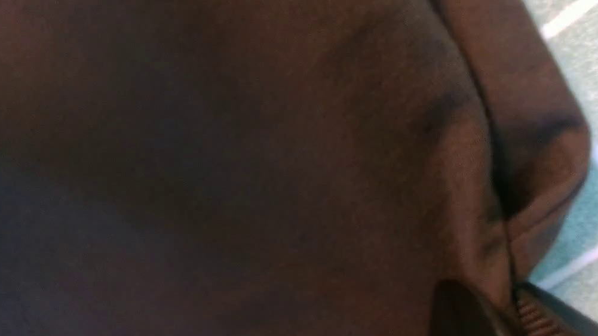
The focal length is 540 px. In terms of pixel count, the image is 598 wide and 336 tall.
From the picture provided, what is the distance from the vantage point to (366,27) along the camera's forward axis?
0.117 m

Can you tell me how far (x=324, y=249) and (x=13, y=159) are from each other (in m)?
0.080

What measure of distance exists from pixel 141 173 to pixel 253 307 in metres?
0.044

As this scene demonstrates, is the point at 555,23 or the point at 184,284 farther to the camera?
the point at 184,284

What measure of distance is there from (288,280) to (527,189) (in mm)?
60

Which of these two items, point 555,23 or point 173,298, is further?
point 173,298

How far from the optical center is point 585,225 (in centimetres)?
12.8

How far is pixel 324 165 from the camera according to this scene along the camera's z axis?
127mm

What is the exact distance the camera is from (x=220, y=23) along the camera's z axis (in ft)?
0.393

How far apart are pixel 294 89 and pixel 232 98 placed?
0.047ft

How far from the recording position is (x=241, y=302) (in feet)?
0.455

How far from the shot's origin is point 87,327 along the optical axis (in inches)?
5.72

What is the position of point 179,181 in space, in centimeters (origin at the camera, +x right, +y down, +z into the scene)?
(-2.9, 0.3, 13.1)

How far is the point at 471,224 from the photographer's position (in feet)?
0.388

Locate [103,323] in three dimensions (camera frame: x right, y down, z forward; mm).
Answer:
(-53, 42, 145)

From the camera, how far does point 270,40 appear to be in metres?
0.120

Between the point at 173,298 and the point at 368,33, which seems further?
the point at 173,298

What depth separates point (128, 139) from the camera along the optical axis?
13.0 centimetres

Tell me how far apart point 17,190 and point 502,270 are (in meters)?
0.117

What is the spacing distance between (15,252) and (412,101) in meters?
0.108

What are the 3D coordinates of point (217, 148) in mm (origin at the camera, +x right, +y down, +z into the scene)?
(-19, -5, 129)
